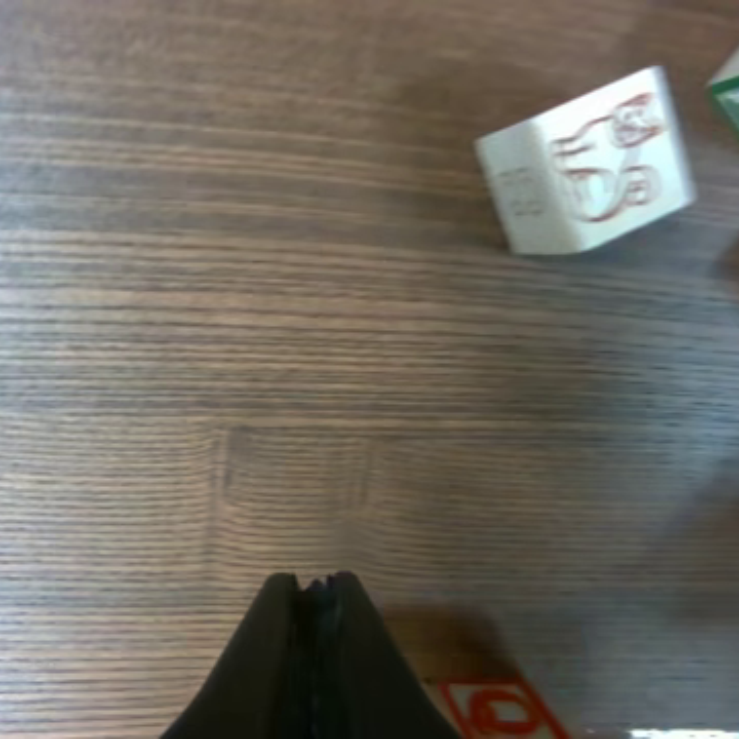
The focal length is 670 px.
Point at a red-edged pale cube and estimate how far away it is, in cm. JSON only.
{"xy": [586, 167], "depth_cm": 13.8}
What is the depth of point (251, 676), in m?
0.06
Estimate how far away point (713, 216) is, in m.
0.18
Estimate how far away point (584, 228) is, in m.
0.14
